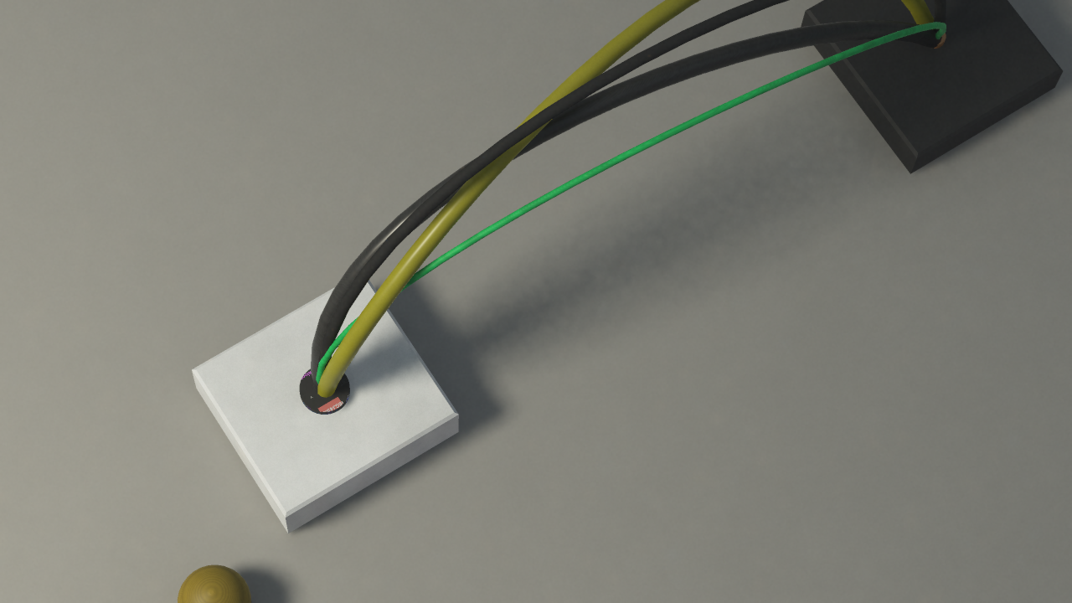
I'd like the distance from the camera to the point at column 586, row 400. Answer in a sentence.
From the lens, the point at column 586, row 400 is about 160 centimeters away.

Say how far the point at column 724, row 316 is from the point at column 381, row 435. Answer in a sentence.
The vector from the point at column 724, row 316 to the point at column 381, row 435 has a length of 23 centimeters.

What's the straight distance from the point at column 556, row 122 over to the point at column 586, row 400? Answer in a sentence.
Measured point to point, the point at column 556, row 122 and the point at column 586, row 400 are 22 centimeters apart.

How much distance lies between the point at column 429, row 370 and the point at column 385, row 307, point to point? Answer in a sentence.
A string stretched from the point at column 429, row 370 to the point at column 385, row 307 would measure 11 centimeters.

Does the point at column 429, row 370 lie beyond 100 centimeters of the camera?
Yes.

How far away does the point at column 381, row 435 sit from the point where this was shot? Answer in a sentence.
The z-distance from the camera to the point at column 381, row 435 is 155 centimeters.

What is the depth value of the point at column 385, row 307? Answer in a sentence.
The point at column 385, row 307 lies at roughly 147 centimeters from the camera.

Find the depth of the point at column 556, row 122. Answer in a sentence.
The photo places the point at column 556, row 122 at a depth of 146 centimeters.

